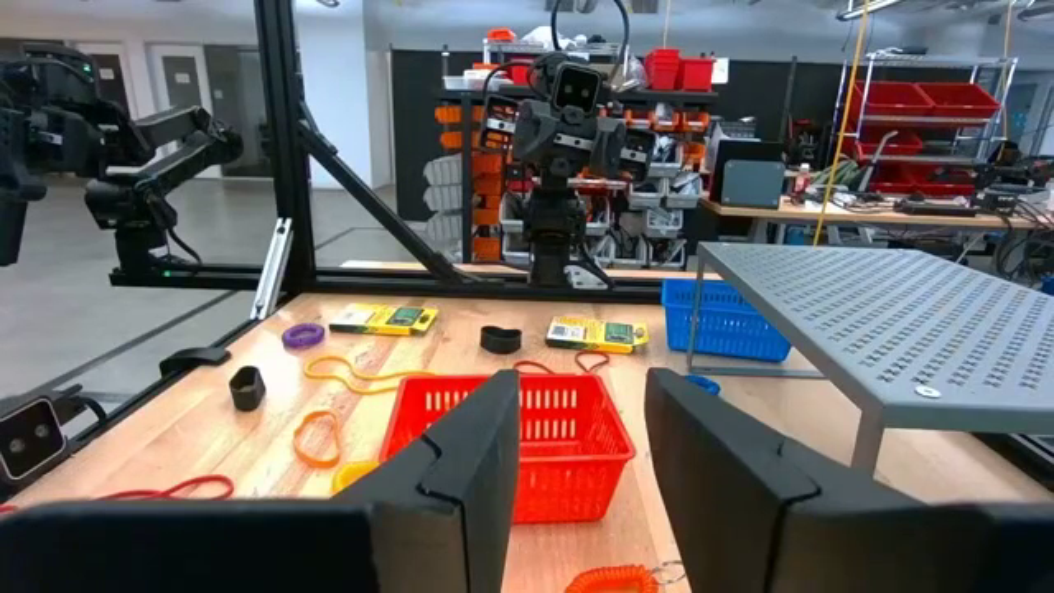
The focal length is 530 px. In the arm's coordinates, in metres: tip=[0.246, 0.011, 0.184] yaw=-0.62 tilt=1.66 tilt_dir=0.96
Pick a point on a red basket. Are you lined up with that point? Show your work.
Red basket: pixel (562, 402)
Going straight down, the gripper lands: below the picture
Offset right in the picture ~ 0.017 m
Offset up in the picture ~ 0.285 m
Picture right, in the arm's axes = (cos(yaw), sin(yaw)) = (cos(-0.62), sin(-0.62)) = (0.814, -0.581)
Picture up, in the arm's axes = (-sin(yaw), cos(yaw)) = (0.581, 0.814)
Move = offset right * picture right + offset up * picture up = 0.017 * (0.814, -0.581) + 0.285 * (0.581, 0.814) = (0.179, 0.222) m
Goal = tip + move = (0.246, 0.011) + (0.179, 0.222) = (0.425, 0.233) m
Length of the move = sqrt(0.179**2 + 0.222**2) = 0.285 m
Lined up (within 0.02 m)? 0.285 >= 0.02, so no
